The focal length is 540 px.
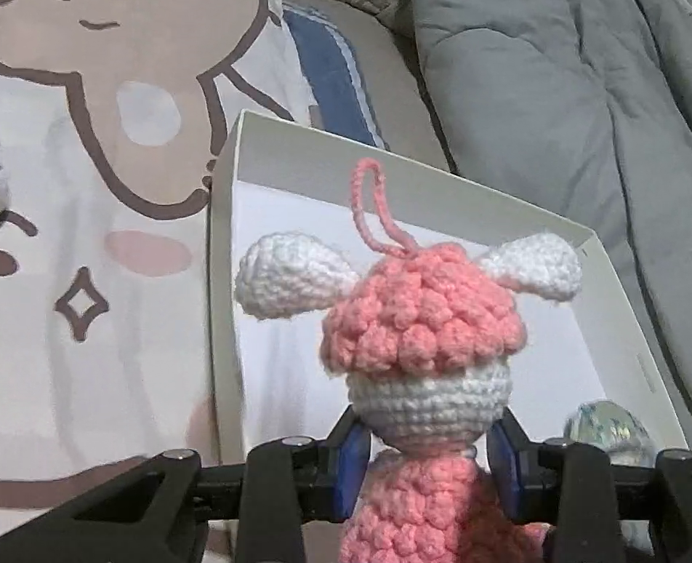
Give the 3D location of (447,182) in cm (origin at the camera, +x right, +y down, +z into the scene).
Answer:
(6.7, -6.6, 35.6)

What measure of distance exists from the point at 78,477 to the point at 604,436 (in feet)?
0.97

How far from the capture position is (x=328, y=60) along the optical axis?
47.7cm

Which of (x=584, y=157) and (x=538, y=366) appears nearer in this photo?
(x=538, y=366)

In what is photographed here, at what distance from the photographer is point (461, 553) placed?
108 mm

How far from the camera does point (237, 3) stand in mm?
438

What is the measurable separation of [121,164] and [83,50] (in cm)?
11.3

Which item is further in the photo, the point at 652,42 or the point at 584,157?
the point at 652,42

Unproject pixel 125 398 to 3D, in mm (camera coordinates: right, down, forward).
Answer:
(-96, 49, 216)

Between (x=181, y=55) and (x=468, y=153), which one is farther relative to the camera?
(x=468, y=153)

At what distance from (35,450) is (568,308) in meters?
0.40

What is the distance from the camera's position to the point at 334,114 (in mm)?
430

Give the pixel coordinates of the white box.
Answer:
(224, 271)

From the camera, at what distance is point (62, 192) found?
25.7 cm

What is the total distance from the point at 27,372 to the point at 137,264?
81mm

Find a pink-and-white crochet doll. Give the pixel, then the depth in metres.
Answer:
[421, 344], 0.116 metres

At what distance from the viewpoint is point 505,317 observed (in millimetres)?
124

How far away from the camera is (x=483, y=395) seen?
0.393 feet

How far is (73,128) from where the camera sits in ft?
0.93
